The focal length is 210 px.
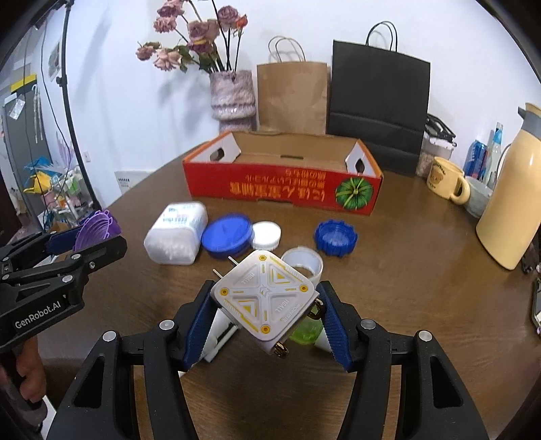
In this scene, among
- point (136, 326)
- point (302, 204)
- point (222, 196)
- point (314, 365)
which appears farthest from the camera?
point (222, 196)

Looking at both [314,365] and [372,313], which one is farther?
[372,313]

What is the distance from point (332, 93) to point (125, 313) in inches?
22.30

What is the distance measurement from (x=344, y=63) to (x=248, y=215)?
0.420m

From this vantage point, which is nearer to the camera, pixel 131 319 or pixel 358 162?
pixel 131 319

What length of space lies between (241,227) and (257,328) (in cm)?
17.2

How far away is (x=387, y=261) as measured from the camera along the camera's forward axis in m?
0.232

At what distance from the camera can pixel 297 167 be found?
28.2 centimetres

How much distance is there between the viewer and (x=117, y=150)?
0.870m

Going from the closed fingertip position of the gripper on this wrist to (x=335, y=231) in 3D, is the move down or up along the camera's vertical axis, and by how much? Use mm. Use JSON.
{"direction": "up", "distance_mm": 34}

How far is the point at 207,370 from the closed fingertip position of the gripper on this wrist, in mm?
100

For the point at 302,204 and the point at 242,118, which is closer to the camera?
the point at 302,204

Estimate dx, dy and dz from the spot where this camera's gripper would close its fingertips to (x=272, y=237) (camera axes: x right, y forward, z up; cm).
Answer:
(0.5, 12.1, 2.7)

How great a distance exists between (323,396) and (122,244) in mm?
199

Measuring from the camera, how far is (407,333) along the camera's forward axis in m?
0.154

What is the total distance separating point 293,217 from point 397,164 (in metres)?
0.355

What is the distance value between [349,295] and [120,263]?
0.968 feet

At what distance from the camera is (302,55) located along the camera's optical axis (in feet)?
1.406

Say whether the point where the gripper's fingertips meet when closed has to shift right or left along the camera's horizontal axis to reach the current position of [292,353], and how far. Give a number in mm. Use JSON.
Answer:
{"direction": "right", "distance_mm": 21}

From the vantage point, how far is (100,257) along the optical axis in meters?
0.106

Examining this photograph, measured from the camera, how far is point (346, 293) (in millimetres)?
201

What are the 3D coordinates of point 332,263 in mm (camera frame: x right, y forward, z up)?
(77, 234, -40)

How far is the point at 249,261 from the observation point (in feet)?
0.347

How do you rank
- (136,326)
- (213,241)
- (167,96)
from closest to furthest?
(136,326) < (213,241) < (167,96)

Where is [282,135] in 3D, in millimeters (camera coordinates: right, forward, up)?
(36, 466, 227)

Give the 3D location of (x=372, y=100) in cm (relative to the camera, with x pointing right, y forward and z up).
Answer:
(24.8, 37.5, 30.4)

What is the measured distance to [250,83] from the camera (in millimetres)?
470
